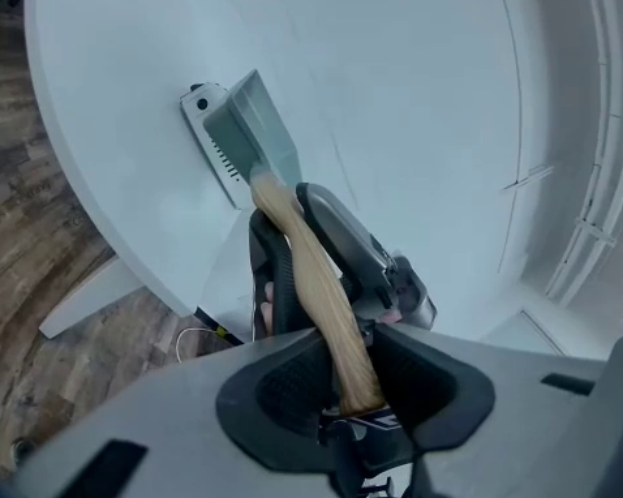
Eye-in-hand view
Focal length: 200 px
the camera and the point at x=323, y=326 less than 7 centimeters apart?
a. Yes b. No
b
How far from the camera would you say the point at x=435, y=244 is?
a. 102 centimeters b. 394 centimeters c. 201 centimeters
a
What's the distance from my viewpoint to the point at x=360, y=400?
a. 16 centimeters b. 5 centimeters c. 9 centimeters d. 3 centimeters
c
I want the depth gap: how far behind the point at x=237, y=65 is the point at x=446, y=204?
a. 82 centimeters b. 8 centimeters c. 17 centimeters d. 37 centimeters
d
I'd like the distance from the camera to the point at x=511, y=327.
a. 221 centimeters b. 361 centimeters c. 135 centimeters d. 82 centimeters
c
Say the depth of the point at x=346, y=131.
a. 66 centimeters b. 173 centimeters c. 41 centimeters d. 107 centimeters
a
